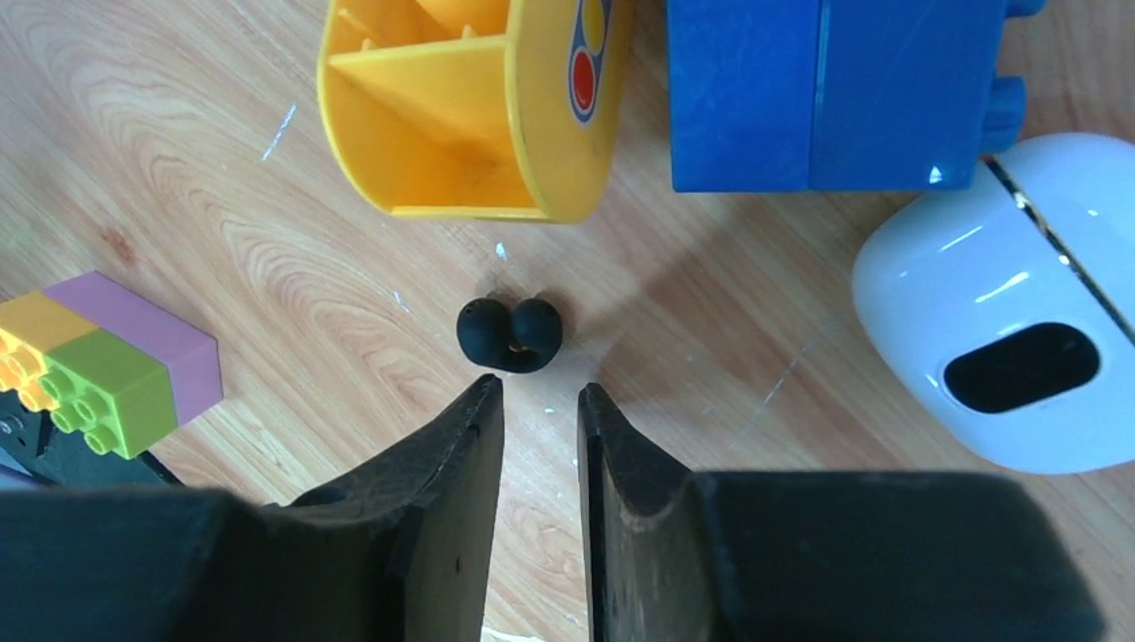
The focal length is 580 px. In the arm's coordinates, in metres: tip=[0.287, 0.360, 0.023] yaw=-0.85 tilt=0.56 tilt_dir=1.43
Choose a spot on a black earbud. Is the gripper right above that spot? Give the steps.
Black earbud: pixel (510, 341)
Where the gripper would land: (549, 373)
Error right in the image ≈ -0.010 m
Error up in the image ≈ 0.010 m
Image right, in the arm's axes = (cos(yaw), sin(yaw)) = (cos(-0.85), sin(-0.85)) = (0.660, -0.751)
Image up, in the arm's axes = (-sin(yaw), cos(yaw)) = (0.751, 0.660)
Move = error right × image right + error up × image up = -0.010 × (0.660, -0.751) + 0.010 × (0.751, 0.660) = (0.001, 0.014) m
Goal = tip + move = (0.287, 0.360) + (0.001, 0.014) = (0.288, 0.374) m
Distance to move = √(0.001² + 0.014²) = 0.014 m
Lined up (within 0.02 m)? 0.014 < 0.02, so yes
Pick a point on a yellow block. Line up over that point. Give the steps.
Yellow block: pixel (470, 87)
Where the gripper would land: (549, 373)
Error right in the image ≈ 0.011 m, ignoring height (the point only appears left of the landing spot because of the viewpoint)
Error up in the image ≈ 0.077 m
Image right, in the arm's axes = (cos(yaw), sin(yaw)) = (cos(-0.85), sin(-0.85)) = (0.660, -0.751)
Image up, in the arm's axes = (-sin(yaw), cos(yaw)) = (0.751, 0.660)
Move = error right × image right + error up × image up = 0.011 × (0.660, -0.751) + 0.077 × (0.751, 0.660) = (0.065, 0.043) m
Goal = tip + move = (0.287, 0.360) + (0.065, 0.043) = (0.352, 0.403) m
Distance to move = √(0.065² + 0.043²) = 0.078 m
Lined up before moving (within 0.02 m)? 0.078 ≥ 0.02, so no
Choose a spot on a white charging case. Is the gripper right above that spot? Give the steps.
White charging case: pixel (995, 277)
Where the gripper would land: (549, 373)
Error right in the image ≈ 0.083 m
Error up in the image ≈ 0.051 m
Image right, in the arm's axes = (cos(yaw), sin(yaw)) = (cos(-0.85), sin(-0.85)) = (0.660, -0.751)
Image up, in the arm's axes = (-sin(yaw), cos(yaw)) = (0.751, 0.660)
Move = error right × image right + error up × image up = 0.083 × (0.660, -0.751) + 0.051 × (0.751, 0.660) = (0.093, -0.029) m
Goal = tip + move = (0.287, 0.360) + (0.093, -0.029) = (0.380, 0.331) m
Distance to move = √(0.093² + (-0.029)²) = 0.097 m
Lined up (within 0.02 m)? 0.097 ≥ 0.02, so no
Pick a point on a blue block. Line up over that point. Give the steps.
Blue block: pixel (743, 40)
Where the gripper would land: (549, 373)
Error right in the image ≈ 0.045 m
Error up in the image ≈ 0.082 m
Image right, in the arm's axes = (cos(yaw), sin(yaw)) = (cos(-0.85), sin(-0.85)) = (0.660, -0.751)
Image up, in the arm's axes = (-sin(yaw), cos(yaw)) = (0.751, 0.660)
Move = error right × image right + error up × image up = 0.045 × (0.660, -0.751) + 0.082 × (0.751, 0.660) = (0.091, 0.020) m
Goal = tip + move = (0.287, 0.360) + (0.091, 0.020) = (0.378, 0.380) m
Distance to move = √(0.091² + 0.020²) = 0.093 m
Lined up before moving (within 0.02 m)? 0.093 ≥ 0.02, so no
